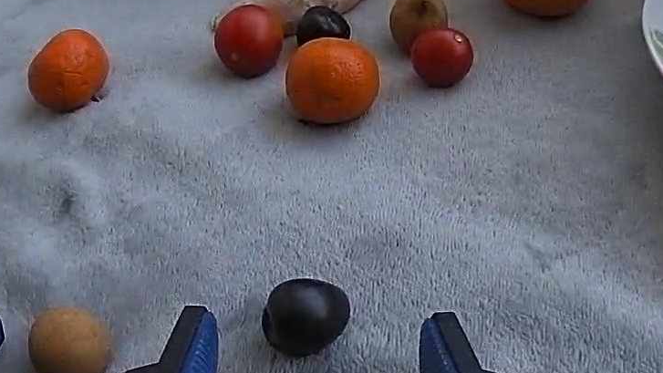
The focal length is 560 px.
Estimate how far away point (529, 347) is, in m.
0.14
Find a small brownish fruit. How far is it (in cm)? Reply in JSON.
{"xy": [417, 15], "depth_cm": 23.2}
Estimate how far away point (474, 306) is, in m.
0.15
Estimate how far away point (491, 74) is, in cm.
22.5
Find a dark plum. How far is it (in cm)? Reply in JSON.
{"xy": [305, 316], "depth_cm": 14.2}
